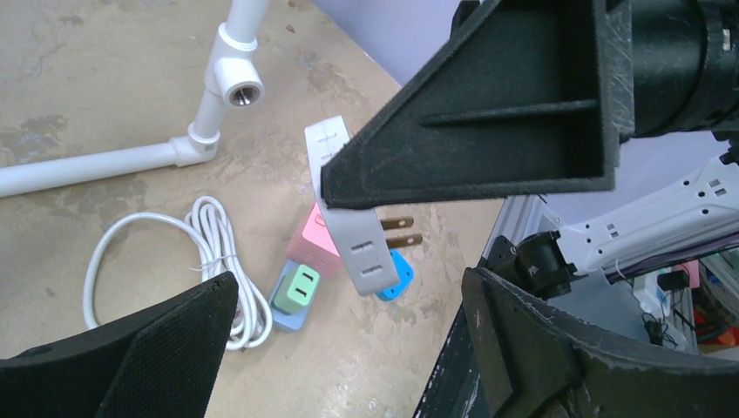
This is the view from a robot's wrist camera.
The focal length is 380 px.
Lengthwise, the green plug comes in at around 5 centimeters.
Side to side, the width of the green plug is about 3 centimeters.
